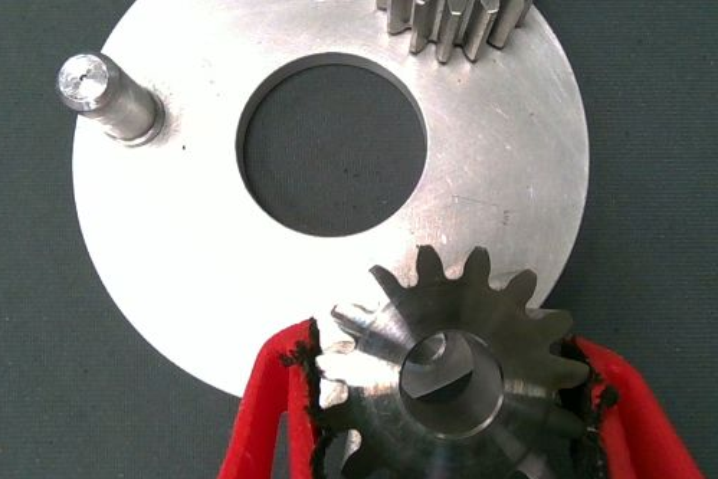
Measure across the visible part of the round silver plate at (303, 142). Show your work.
Physical span ≈ 13.0 cm
Edge pixels: (77, 211), (568, 62)
Apparent span = √((568 - 77)² + (211 - 62)²) = 513 px
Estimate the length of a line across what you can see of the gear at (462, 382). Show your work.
Physical span ≈ 3.4 cm
Edge pixels: (332, 428), (549, 353)
Apparent span = √((549 - 332)² + (428 - 353)²) = 230 px
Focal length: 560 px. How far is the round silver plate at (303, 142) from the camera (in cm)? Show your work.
Distance = focal length × physical span / apparent span = 560 × 13.0 / 513 = 14.2 cm
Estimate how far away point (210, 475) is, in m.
0.14
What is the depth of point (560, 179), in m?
0.14
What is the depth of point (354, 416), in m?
0.08
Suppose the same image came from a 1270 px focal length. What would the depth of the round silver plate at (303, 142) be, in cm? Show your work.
Distance = focal length × physical span / apparent span = 1270 × 13.0 / 513 = 32.2 cm
